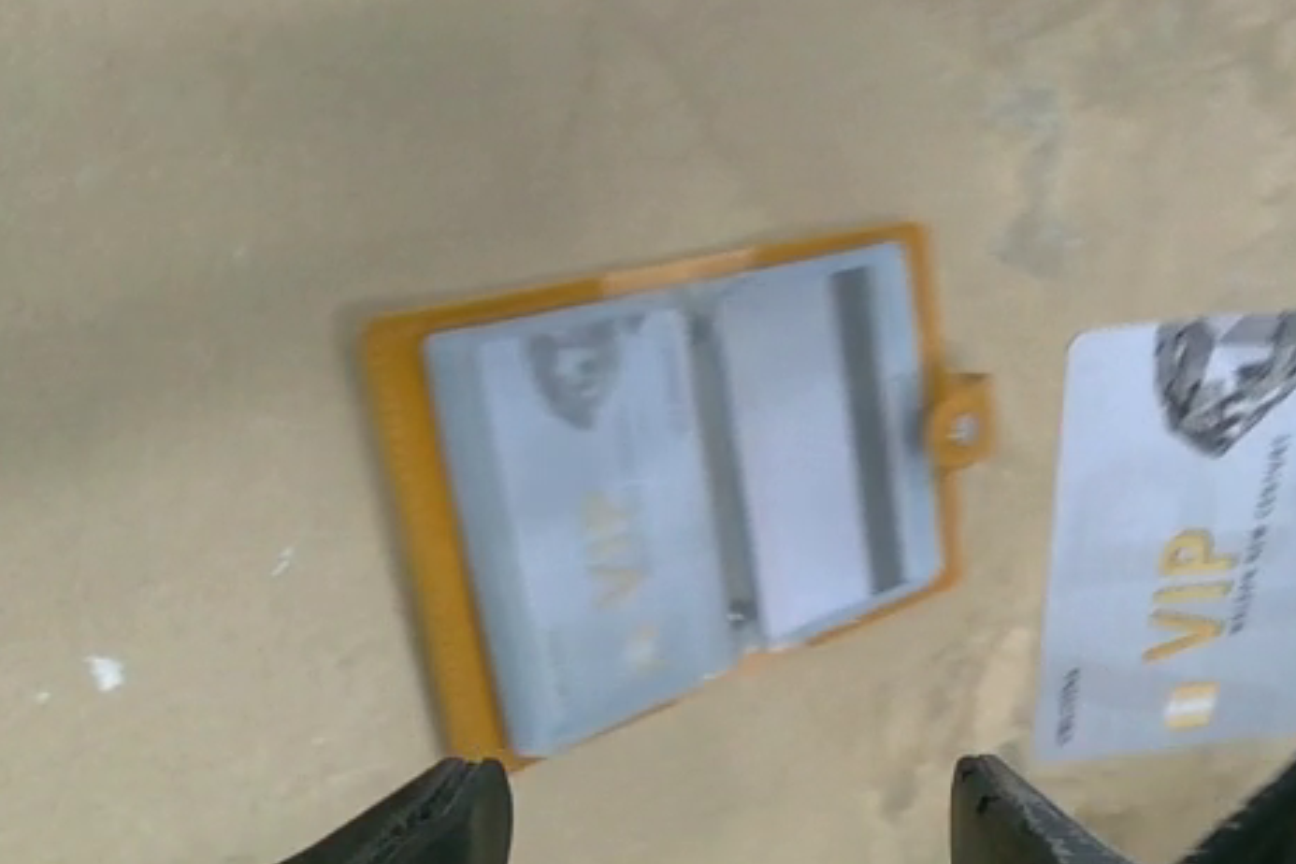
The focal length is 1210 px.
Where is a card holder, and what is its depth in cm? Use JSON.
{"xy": [685, 430], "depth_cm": 27.9}
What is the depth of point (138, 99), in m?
0.208
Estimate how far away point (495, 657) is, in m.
0.259
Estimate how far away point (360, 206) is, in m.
0.235
